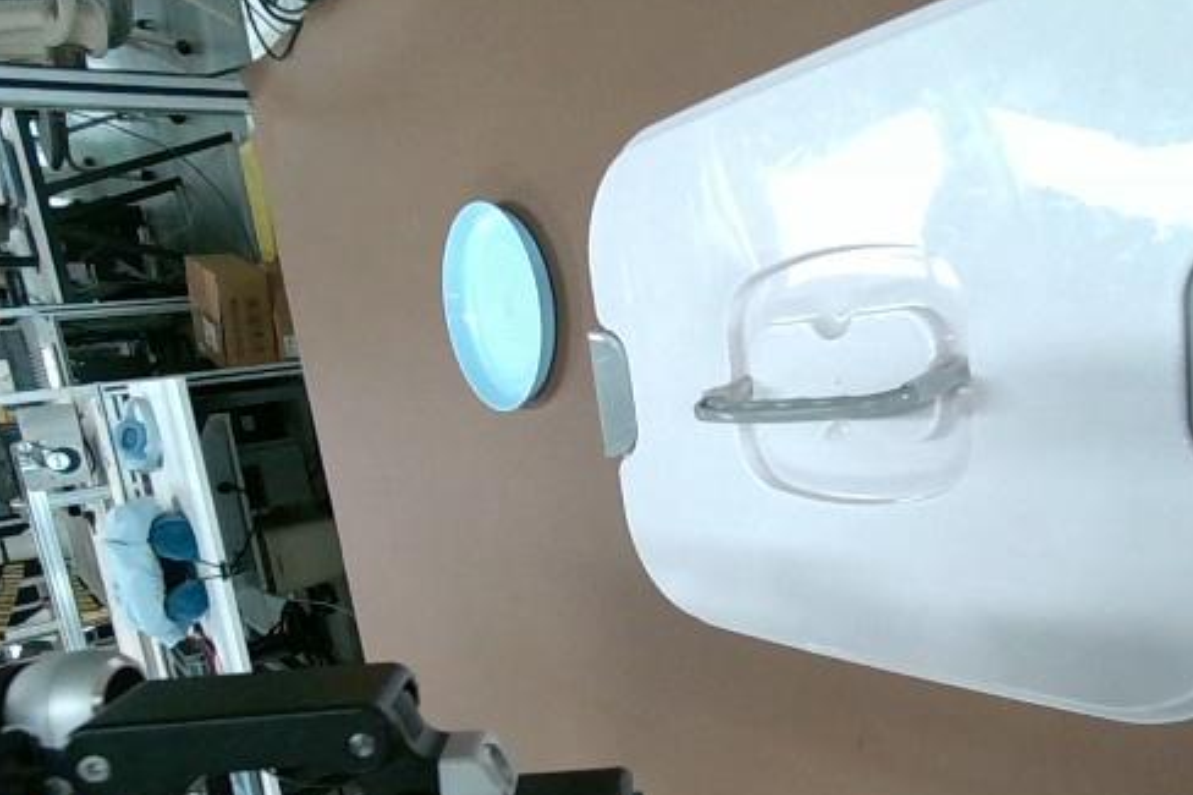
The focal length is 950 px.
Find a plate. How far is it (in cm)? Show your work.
Position in the image: (497, 287)
Edges: (498, 209), (498, 409)
Span in the image = 409 − 209 = 200 px
Physical span ≈ 18.3 cm
Distance = focal length × physical span ÷ span in the image = 950 × 18.3 ÷ 200 = 86.9 cm
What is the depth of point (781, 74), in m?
0.36
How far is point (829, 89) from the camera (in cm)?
34.0
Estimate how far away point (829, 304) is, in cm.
36.8
